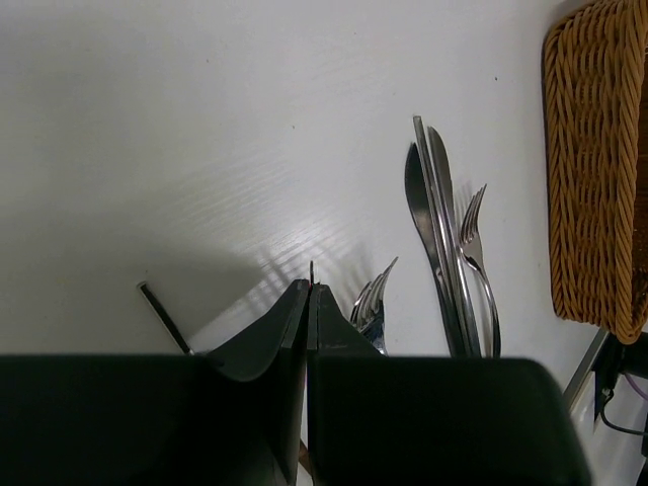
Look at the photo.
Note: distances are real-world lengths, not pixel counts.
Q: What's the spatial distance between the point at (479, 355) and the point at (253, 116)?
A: 22.7 centimeters.
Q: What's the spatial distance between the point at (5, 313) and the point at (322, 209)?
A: 11.4 centimeters.
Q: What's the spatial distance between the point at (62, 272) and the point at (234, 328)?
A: 6.2 centimeters.
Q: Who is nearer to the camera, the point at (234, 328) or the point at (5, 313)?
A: The point at (5, 313).
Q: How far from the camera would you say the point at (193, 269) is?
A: 13.9 centimeters.
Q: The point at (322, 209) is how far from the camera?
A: 17.4 centimeters.
